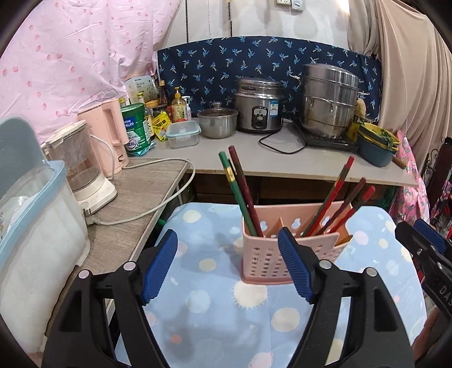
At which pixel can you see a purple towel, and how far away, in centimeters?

Not visible.

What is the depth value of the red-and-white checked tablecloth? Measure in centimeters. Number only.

Red-and-white checked tablecloth not found.

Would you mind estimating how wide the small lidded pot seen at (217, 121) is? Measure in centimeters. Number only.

18.1

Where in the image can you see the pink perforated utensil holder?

(267, 258)

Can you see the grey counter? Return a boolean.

True

